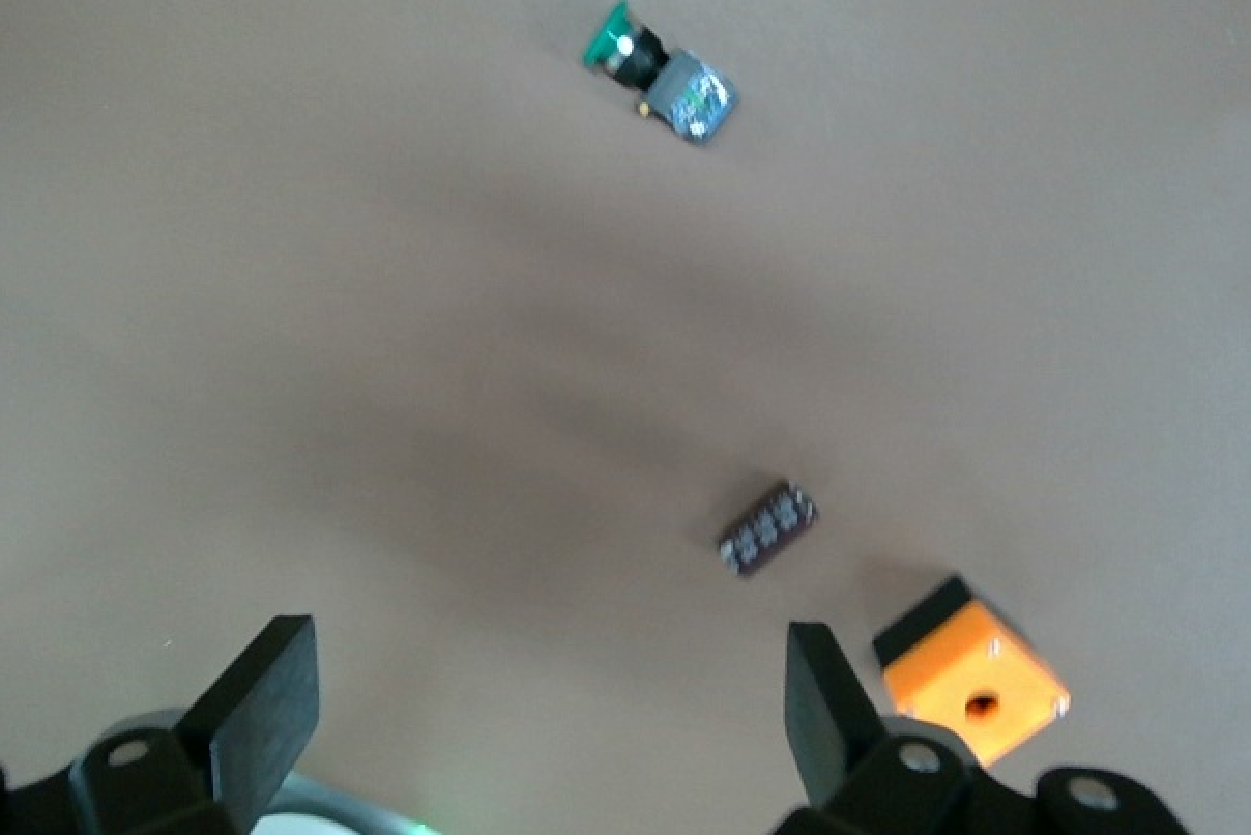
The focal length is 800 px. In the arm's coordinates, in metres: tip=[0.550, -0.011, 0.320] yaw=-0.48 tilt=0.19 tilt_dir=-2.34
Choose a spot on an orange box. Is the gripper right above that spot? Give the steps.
Orange box: pixel (959, 666)
Spot straight below the gripper: (616, 289)
Error right in the picture ≈ 0.203 m
Error up in the picture ≈ -0.214 m
Picture right, in the arm's axes = (cos(yaw), sin(yaw)) = (cos(-0.48), sin(-0.48)) = (0.887, -0.462)
Picture up, in the arm's axes = (-sin(yaw), cos(yaw)) = (0.462, 0.887)
Move = error right × picture right + error up × picture up = 0.203 × (0.887, -0.462) + (-0.214) × (0.462, 0.887) = (0.081, -0.284) m
Goal = tip + move = (0.550, -0.011) + (0.081, -0.284) = (0.631, -0.295) m
Length of the move = √(0.081² + (-0.284)²) = 0.295 m
Lined up (within 0.02 m)? 0.295 ≥ 0.02, so no
